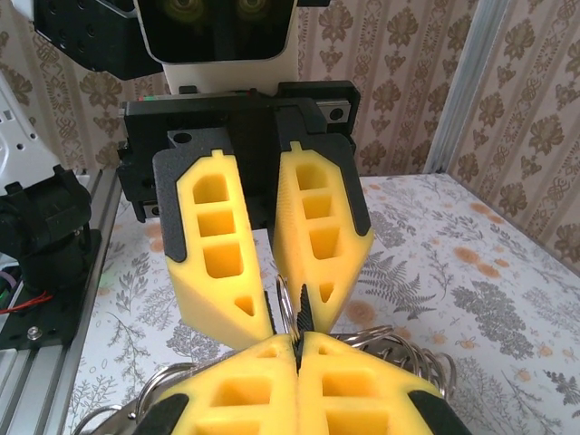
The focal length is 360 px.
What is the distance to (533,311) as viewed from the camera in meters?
0.481

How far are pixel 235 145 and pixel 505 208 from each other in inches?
29.66

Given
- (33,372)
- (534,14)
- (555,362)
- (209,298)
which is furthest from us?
(534,14)

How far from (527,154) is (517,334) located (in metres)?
0.391

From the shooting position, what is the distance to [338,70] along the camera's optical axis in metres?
0.715

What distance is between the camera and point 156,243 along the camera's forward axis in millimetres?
529

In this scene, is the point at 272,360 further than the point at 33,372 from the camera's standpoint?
No

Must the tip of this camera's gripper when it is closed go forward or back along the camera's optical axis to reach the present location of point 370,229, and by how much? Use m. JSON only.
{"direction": "forward", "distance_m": 0.025}

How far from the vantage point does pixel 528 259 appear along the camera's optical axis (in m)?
0.580

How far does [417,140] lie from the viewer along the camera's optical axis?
0.860 m

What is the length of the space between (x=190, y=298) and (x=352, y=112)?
4.25 inches

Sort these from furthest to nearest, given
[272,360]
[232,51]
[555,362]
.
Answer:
[555,362]
[232,51]
[272,360]

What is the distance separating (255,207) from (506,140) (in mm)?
735

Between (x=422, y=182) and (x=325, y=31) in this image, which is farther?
(x=422, y=182)

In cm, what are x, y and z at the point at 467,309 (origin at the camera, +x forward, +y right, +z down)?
(47.4, 23.6, 12.5)

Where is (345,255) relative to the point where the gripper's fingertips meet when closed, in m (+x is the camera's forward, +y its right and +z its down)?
(0.019, 0.016, -0.024)

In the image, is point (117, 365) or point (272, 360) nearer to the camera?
point (272, 360)

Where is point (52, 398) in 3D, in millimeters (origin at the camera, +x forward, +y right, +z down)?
(331, -228, 171)

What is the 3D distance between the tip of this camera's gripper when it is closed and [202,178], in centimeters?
6.0

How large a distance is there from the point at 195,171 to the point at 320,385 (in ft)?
0.251

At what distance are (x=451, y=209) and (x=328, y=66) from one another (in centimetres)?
37.5

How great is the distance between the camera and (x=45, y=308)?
400 millimetres

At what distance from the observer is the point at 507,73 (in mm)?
705

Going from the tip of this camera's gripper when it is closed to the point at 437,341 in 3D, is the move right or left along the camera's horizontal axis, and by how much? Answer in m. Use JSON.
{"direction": "right", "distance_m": 0.174}

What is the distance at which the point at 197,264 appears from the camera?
102 mm

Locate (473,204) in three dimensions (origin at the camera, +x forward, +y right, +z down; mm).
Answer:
(721, 371, -26)

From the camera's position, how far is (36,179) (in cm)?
35.4
